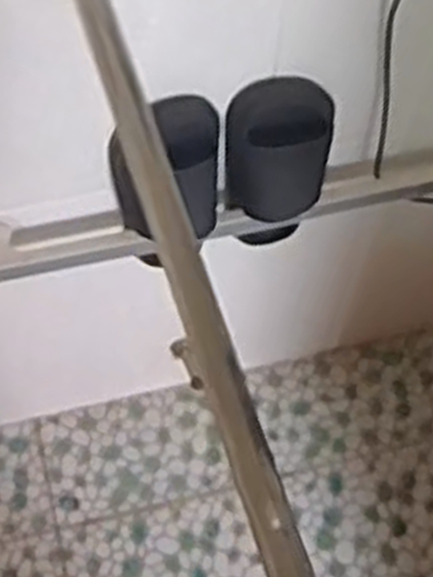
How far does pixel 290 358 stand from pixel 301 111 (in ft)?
2.249

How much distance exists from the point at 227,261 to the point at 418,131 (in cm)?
37.7

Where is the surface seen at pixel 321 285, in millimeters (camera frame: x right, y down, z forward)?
(160, -6, 1550)

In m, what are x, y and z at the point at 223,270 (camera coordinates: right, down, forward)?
(0.010, -0.026, 1.439)

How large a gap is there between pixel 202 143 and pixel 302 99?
0.110 m

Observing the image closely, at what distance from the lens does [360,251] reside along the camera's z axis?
4.988ft

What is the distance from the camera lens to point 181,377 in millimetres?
1516

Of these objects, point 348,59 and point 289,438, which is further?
point 289,438

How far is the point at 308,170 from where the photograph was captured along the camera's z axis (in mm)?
1078

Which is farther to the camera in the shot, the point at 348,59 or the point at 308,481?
the point at 308,481

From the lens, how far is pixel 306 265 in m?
1.518

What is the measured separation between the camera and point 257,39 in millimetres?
941

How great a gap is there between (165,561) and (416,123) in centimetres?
74.8

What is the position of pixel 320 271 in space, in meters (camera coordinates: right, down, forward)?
(0.156, -0.026, 1.536)

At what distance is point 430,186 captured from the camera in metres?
1.148

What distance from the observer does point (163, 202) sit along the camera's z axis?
0.476 m

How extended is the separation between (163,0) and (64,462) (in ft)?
2.761

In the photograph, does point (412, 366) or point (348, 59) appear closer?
point (348, 59)

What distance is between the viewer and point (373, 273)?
156.5 centimetres

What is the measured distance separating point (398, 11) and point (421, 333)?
0.839m

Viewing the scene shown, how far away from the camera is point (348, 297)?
1.574m
